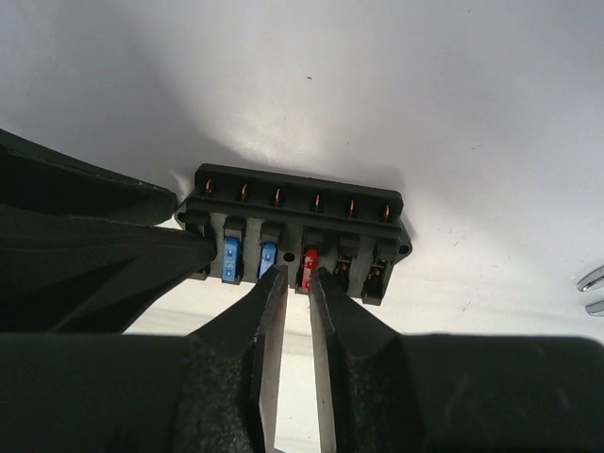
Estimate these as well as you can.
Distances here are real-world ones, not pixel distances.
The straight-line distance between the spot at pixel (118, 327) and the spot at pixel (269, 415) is 3.1 in.
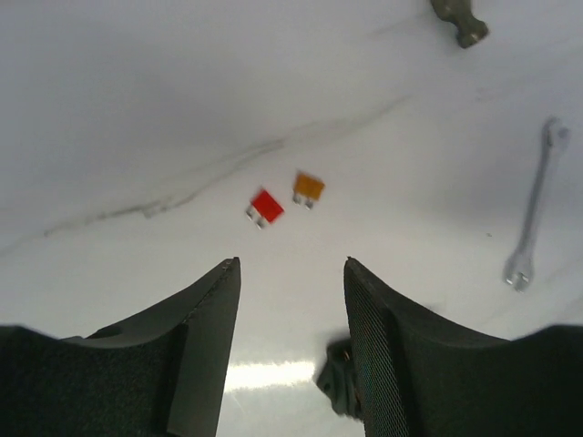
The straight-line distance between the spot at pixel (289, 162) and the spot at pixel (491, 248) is 7.9 in.
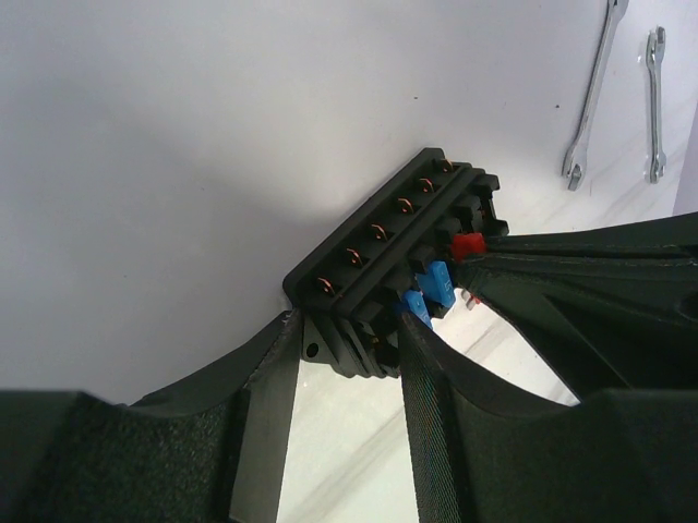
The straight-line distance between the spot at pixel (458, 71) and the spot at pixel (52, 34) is 6.3 in.
